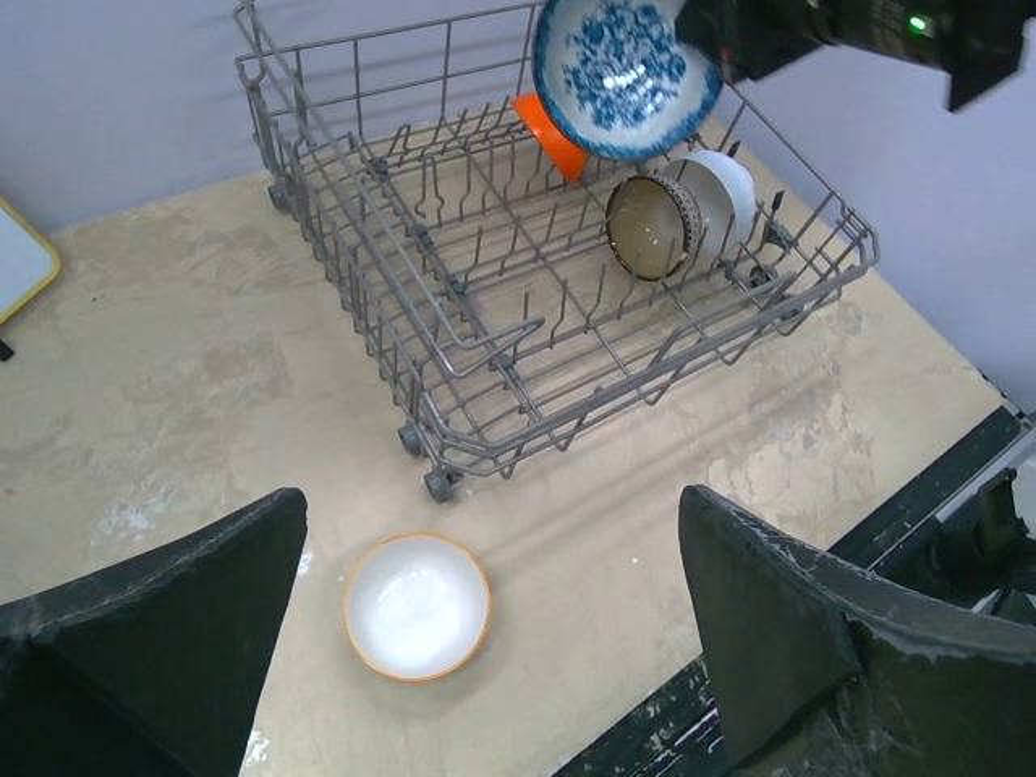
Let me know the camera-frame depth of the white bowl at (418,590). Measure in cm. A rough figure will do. About 53 centimetres.
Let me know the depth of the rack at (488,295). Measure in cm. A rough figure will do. About 69 centimetres.
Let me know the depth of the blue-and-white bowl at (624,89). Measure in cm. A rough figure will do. About 42 centimetres.
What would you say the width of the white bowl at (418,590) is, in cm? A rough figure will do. Just about 11 centimetres.
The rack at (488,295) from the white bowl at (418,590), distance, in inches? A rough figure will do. I get 13 inches.
